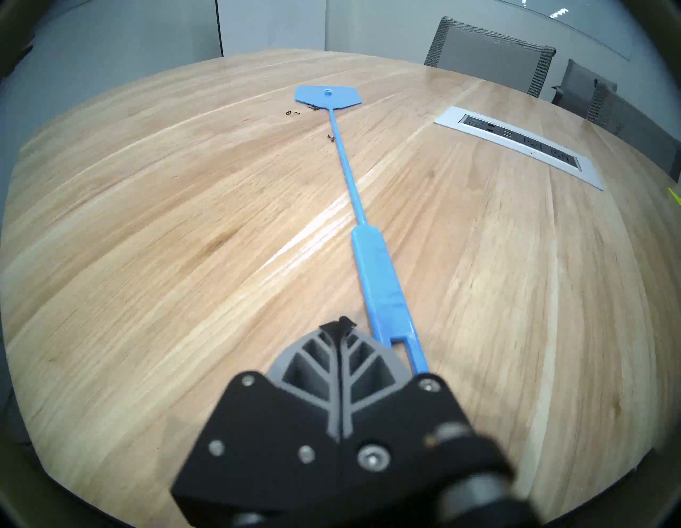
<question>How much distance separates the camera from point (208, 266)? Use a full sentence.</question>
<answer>The range from the camera to point (208, 266) is 151 mm.</answer>
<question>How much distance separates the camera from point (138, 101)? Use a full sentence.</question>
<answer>The range from the camera to point (138, 101) is 405 mm.</answer>
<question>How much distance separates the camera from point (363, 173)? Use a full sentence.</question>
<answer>The range from the camera to point (363, 173) is 234 mm.</answer>
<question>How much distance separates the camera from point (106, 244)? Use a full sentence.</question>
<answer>The range from the camera to point (106, 244) is 159 mm.</answer>
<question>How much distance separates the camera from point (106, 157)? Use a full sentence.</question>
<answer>The range from the camera to point (106, 157) is 250 mm.</answer>
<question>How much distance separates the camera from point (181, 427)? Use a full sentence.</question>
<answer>The range from the camera to point (181, 427) is 93 mm.</answer>
